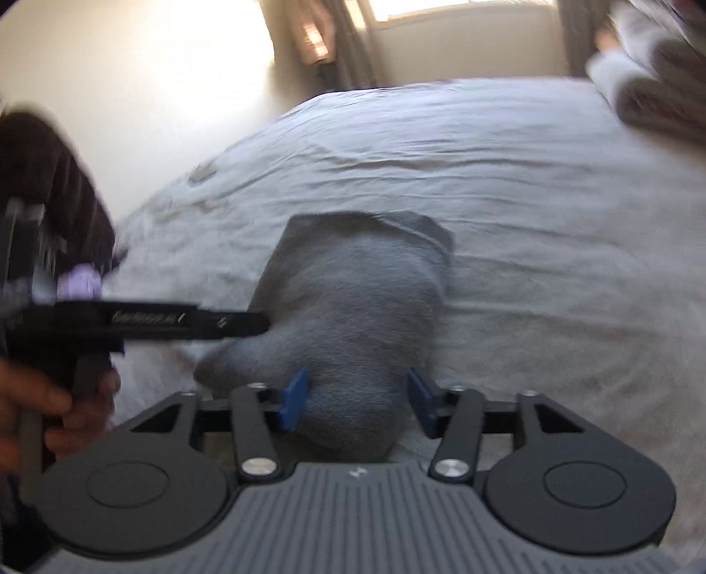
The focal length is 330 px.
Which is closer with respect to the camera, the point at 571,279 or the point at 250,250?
the point at 571,279

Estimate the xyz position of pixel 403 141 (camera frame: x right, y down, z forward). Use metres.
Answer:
(0.094, -0.301, 0.599)

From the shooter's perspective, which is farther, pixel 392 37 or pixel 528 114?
pixel 392 37

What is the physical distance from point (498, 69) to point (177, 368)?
2.566 metres

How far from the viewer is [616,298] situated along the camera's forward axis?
0.629ft

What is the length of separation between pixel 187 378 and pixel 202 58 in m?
2.133

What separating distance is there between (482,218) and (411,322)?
188 mm

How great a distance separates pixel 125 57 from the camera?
1.070 meters

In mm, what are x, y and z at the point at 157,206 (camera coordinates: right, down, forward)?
(-585, -254, 817)

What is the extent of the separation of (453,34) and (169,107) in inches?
78.67

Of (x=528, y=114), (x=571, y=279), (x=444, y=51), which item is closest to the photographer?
(x=571, y=279)

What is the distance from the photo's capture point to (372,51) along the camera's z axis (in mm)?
2073

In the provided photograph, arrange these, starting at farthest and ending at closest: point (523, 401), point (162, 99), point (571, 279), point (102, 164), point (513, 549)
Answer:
1. point (162, 99)
2. point (102, 164)
3. point (571, 279)
4. point (523, 401)
5. point (513, 549)

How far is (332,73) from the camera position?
2230 mm

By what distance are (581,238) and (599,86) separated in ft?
2.742

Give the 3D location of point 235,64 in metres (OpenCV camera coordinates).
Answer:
(-0.812, -1.540, 1.710)

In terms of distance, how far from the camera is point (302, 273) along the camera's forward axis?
21.1cm

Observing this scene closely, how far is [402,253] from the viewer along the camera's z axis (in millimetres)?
225

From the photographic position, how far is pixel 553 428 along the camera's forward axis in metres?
0.070

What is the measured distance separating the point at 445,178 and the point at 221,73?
2025 millimetres

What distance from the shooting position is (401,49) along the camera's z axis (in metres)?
2.031

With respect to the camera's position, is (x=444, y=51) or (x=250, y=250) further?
(x=444, y=51)

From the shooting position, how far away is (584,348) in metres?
0.175
